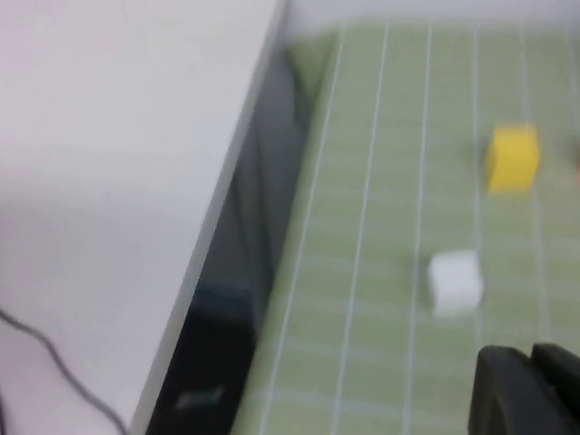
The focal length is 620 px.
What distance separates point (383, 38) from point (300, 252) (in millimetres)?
352

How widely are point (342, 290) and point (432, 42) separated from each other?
385mm

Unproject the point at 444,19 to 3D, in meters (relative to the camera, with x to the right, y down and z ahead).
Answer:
(0.193, -0.249, 0.799)

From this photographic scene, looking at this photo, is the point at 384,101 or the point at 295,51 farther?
the point at 295,51

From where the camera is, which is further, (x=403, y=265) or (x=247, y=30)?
(x=247, y=30)

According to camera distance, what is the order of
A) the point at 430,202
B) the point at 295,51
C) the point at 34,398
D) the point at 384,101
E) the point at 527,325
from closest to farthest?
the point at 34,398
the point at 527,325
the point at 430,202
the point at 384,101
the point at 295,51

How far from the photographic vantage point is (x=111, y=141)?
601 mm

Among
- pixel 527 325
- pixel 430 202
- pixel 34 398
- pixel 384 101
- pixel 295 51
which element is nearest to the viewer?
pixel 34 398

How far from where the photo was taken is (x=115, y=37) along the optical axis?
0.723m

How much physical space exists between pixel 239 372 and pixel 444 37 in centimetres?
90.9

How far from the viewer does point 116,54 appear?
27.63 inches

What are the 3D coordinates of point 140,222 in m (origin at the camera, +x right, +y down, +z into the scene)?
(-0.127, 0.004, 0.527)

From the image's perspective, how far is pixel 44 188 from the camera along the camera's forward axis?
1.841ft

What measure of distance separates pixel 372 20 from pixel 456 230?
362 mm

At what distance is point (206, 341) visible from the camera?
1471mm

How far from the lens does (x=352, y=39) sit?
0.779 m

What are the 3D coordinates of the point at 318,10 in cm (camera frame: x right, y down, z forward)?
(3.8, -27.1, 83.1)

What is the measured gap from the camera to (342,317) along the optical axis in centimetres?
50.5

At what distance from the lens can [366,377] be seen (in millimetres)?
468

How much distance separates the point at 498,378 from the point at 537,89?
66.0cm

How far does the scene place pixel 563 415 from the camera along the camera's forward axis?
85 millimetres

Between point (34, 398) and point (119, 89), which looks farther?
point (119, 89)

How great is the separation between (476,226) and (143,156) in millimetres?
311
